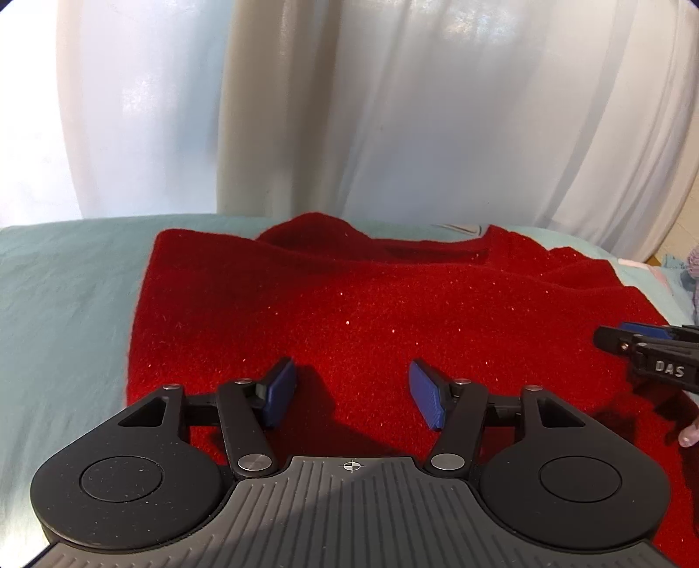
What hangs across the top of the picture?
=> It looks like a pale, sheer curtain.
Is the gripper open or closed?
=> It is open.
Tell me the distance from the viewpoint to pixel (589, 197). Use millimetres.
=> about 449 millimeters
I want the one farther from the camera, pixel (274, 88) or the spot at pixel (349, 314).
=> pixel (274, 88)
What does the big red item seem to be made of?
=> It seems to be made of soft, fuzzy fabric.
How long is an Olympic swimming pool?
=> An Olympic swimming pool is 50 metres long.
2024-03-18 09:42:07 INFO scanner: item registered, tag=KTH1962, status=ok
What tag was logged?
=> The logged tag was KTH1962.
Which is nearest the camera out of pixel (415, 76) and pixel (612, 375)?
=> pixel (612, 375)
